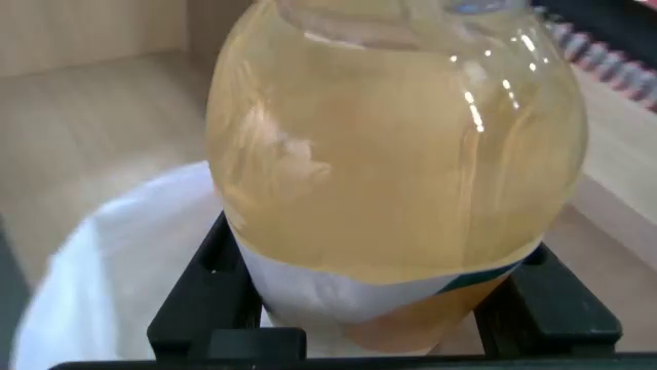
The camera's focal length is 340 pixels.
**Question:** Under 200 millimetres from the camera, the point at 100,58?
**Answer:** Nope

**Question:** I'm trying to tell which is farther from the camera, the point at 45,301 or the point at 152,270.
**Answer:** The point at 152,270

**Question:** Compute the norm of the vector from the point at 174,110 to the point at 184,119. [mm] No need to be exact.
**Answer:** Approx. 25 millimetres

